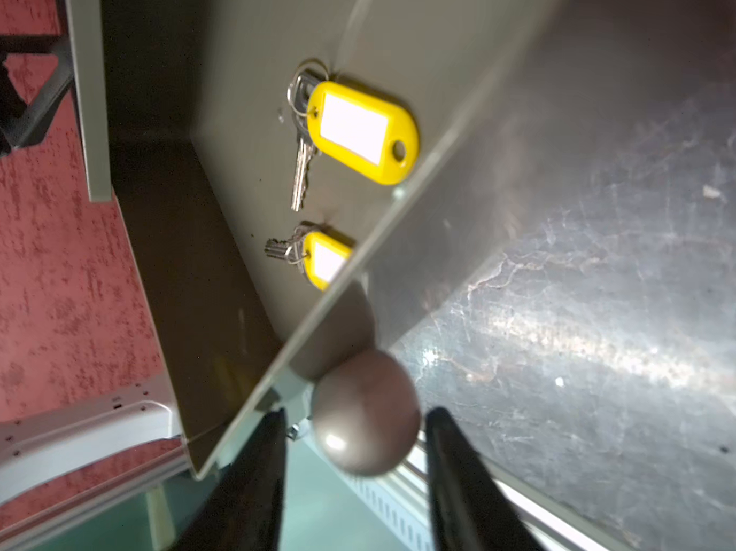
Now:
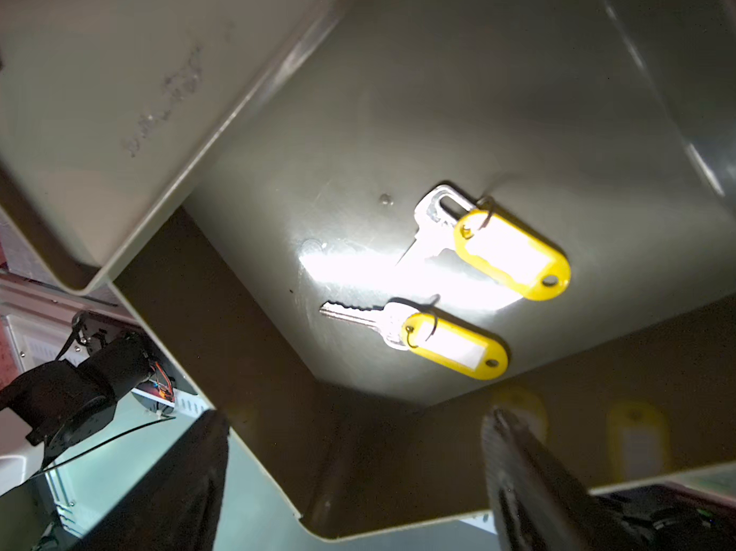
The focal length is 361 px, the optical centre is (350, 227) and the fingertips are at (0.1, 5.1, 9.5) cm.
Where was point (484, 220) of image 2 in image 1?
[328, 94]
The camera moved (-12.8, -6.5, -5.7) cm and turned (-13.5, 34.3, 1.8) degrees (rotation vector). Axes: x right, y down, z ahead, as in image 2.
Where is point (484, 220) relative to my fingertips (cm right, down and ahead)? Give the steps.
Same point in image 1: (328, 94)
Lens distortion: small
Corrected for the turn = (328, 94) rotated by (13.5, -34.3, -1.8) degrees = (34, -71)
Shift in x = 34 − 484 = -450 px
Pixels from centre = 34 − 350 = -316 px
Depth = (focal length × move right − pixels from centre × move ahead) ÷ shift = (361 × (-12.8) − (-316) × (-5.7)) ÷ (-450) = (-4620.8 − 1801.2) ÷ (-450) = -6422 ÷ (-450) = 14.3 cm
Right of the camera = (x − centre x) × depth ÷ focal length = (484 − 350) × 14.3 ÷ 361 = 5.3 cm
Down from the camera = (y − centre y) × depth ÷ focal length = (220 − 227) × 14.3 ÷ 361 = -0.3 cm
From the fingertips = (right, down, depth) − fingertips = (5.3, -0.3, 14.3) − (0.1, 5.1, 9.5) = (5.2, -5.4, 4.8) cm
Would the fingertips close on that exact spot? no
